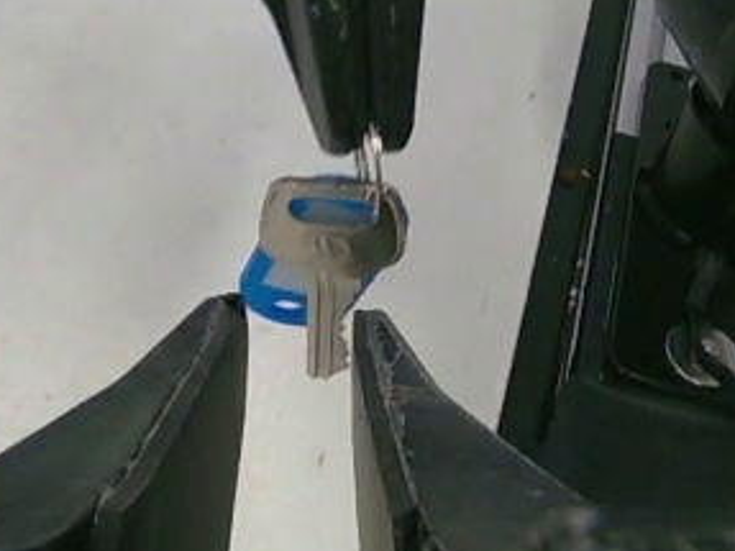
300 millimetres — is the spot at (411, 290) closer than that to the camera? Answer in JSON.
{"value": false}

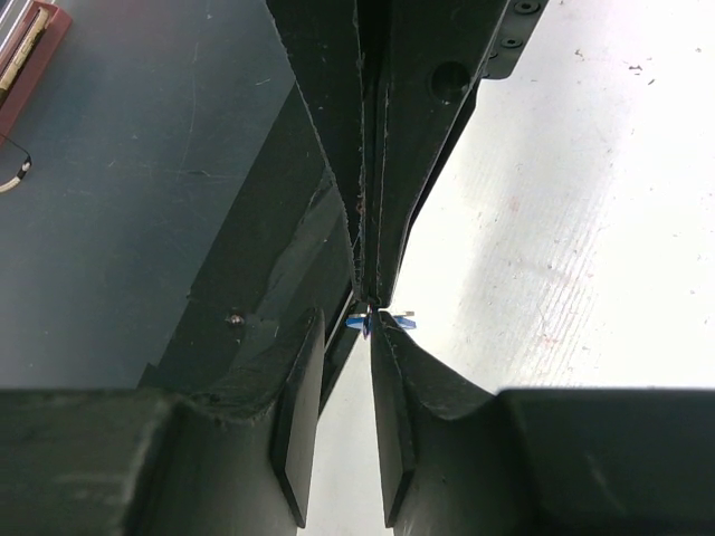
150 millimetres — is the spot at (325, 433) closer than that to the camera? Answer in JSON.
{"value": false}

